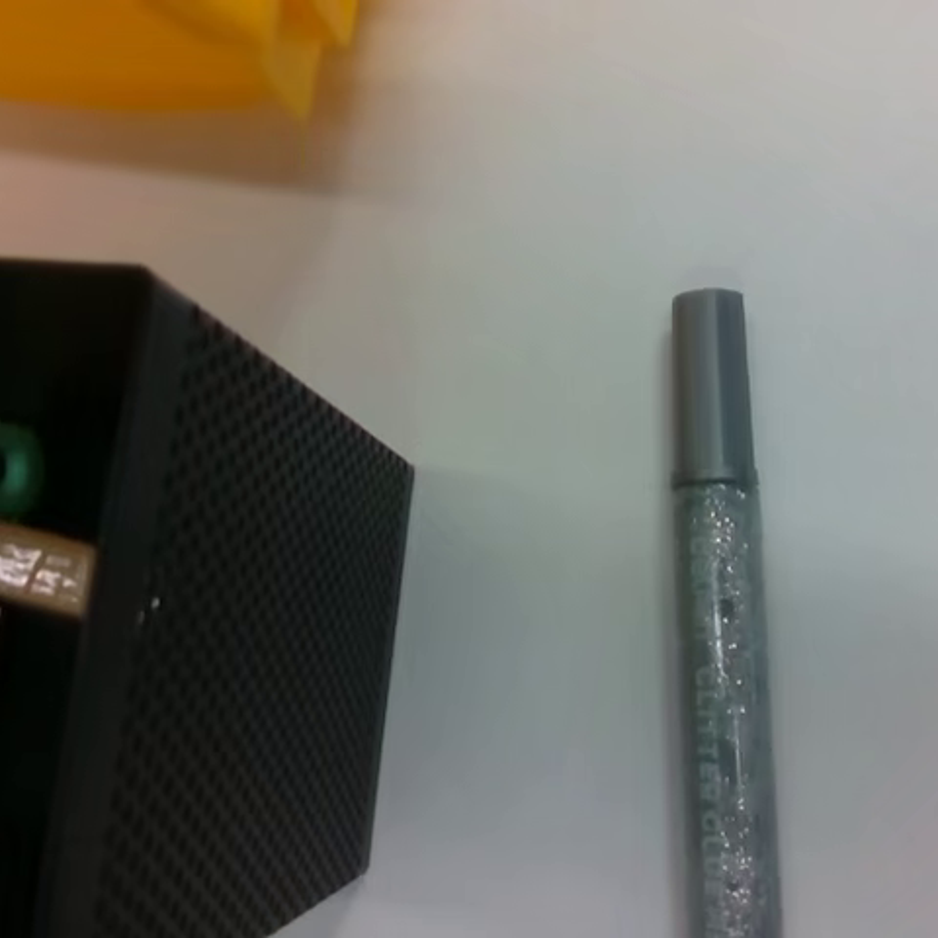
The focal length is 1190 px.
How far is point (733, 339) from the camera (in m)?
0.194
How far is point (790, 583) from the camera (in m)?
0.195
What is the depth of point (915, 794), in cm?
18.6
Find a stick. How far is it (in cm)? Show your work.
Location: (720, 647)
Opposite edges: (680, 617), (762, 613)
Span in pixels = sqrt((762 - 680)^2 + (617 - 613)^2) = 82 px
Actual span: about 1.3 cm
Depth = focal length * actual span / span in pixels = 1190 * 1.3 / 82 = 18.9 cm
